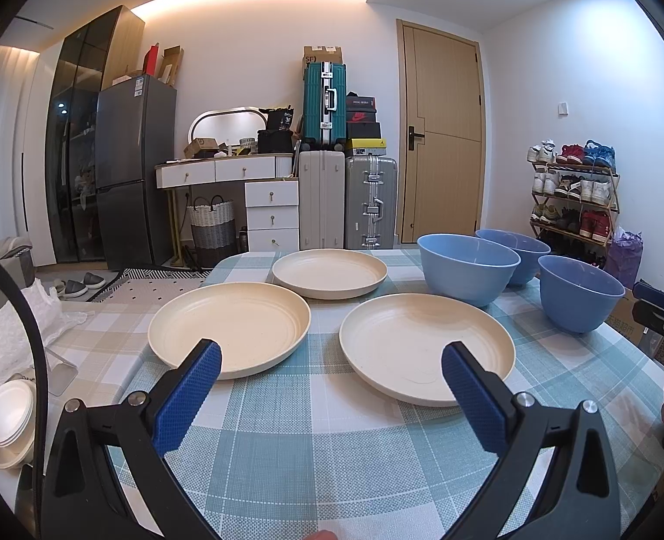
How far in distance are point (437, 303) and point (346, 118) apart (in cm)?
217.0

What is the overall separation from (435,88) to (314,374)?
3.337 meters

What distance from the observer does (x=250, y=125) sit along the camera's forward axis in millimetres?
2150

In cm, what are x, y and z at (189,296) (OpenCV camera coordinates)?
(-24.5, 4.7, 41.1)

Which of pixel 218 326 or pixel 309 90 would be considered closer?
pixel 218 326

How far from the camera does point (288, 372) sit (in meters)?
0.316

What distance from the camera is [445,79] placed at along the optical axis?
94.84 inches

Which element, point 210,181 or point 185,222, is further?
point 185,222

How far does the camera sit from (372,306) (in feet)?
1.345

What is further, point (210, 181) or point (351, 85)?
point (351, 85)

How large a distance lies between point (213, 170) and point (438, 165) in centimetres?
240.8

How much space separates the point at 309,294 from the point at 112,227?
2.473 m

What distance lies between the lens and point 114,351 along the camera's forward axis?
0.429 metres

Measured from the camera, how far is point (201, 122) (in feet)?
6.842

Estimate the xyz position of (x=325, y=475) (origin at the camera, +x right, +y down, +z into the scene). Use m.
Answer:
(-0.006, 0.182, 0.185)

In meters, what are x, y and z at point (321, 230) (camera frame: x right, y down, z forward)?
(-0.083, -0.329, 2.200)

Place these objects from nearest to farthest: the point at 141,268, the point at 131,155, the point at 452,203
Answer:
the point at 131,155 < the point at 141,268 < the point at 452,203

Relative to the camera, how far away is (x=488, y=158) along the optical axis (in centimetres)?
280.9

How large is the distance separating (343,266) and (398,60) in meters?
2.941

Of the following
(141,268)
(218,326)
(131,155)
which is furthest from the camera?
(141,268)

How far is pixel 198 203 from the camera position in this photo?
7.221 feet

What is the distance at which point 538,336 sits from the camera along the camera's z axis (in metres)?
0.359

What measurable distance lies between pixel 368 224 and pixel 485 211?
6.352ft
